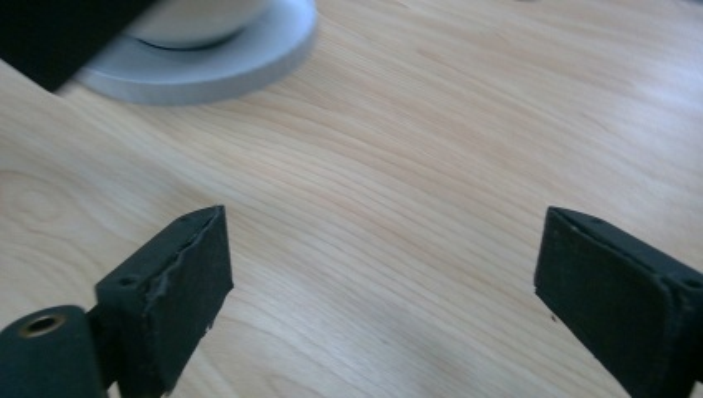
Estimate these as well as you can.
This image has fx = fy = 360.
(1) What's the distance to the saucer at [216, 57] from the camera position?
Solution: 214 millimetres
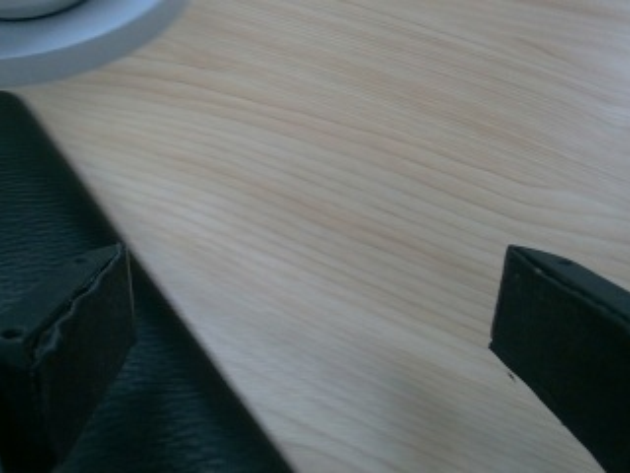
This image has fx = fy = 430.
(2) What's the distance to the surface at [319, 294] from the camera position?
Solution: 143 millimetres
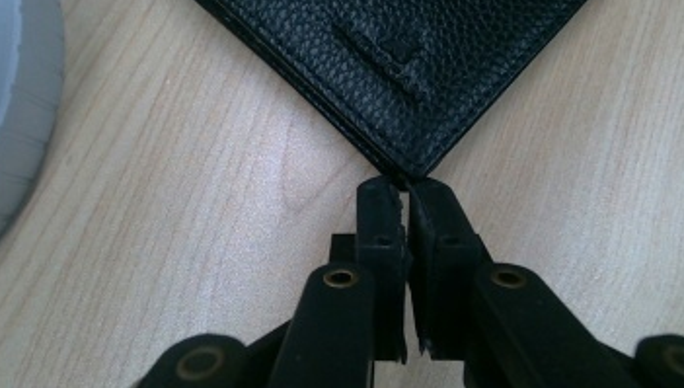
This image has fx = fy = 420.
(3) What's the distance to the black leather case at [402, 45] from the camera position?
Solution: 117 millimetres
